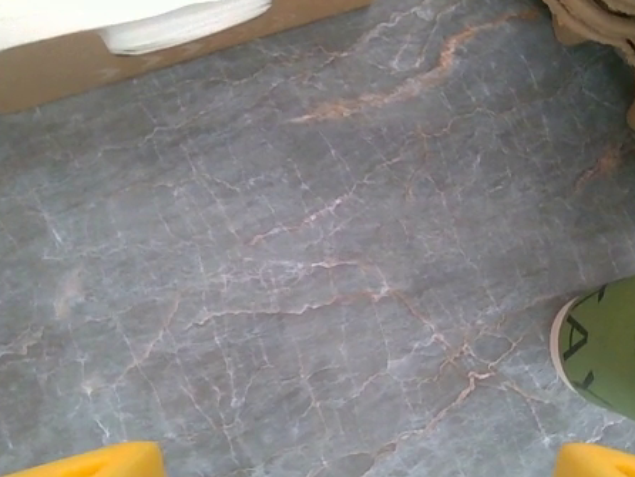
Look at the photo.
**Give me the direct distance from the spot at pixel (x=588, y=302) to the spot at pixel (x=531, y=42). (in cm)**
about 16.0 cm

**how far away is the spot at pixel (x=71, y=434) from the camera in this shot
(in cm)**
about 26.7 cm

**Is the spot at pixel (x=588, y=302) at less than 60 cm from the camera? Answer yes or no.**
yes

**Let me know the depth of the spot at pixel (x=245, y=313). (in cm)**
about 28.4 cm

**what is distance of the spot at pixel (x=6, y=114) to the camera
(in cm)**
about 28.7 cm

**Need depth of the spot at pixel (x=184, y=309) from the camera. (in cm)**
about 28.2 cm

